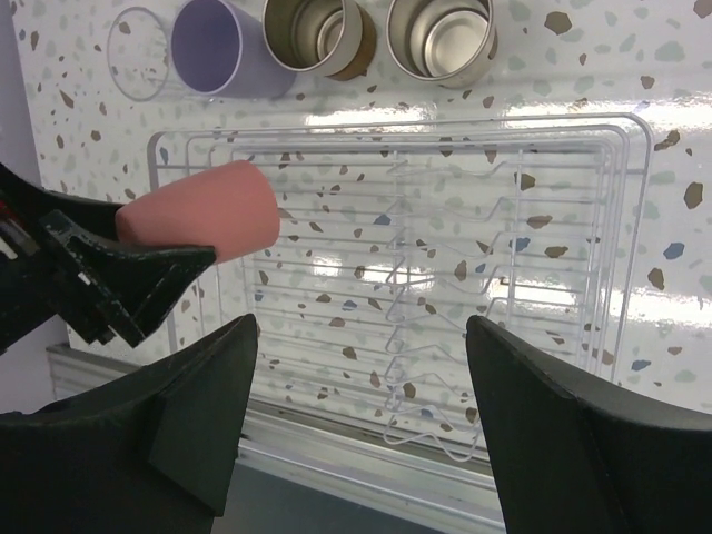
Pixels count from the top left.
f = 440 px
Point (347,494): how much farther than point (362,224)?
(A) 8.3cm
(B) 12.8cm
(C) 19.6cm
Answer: (A)
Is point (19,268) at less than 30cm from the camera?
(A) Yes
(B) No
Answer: (A)
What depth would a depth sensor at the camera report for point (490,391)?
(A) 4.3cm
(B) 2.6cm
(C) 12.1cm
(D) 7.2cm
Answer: (C)
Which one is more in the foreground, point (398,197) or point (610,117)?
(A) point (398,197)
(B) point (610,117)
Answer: (B)
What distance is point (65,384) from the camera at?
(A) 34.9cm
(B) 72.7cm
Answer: (B)
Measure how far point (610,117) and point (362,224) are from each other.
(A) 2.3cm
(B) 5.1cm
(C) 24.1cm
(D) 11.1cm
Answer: (C)
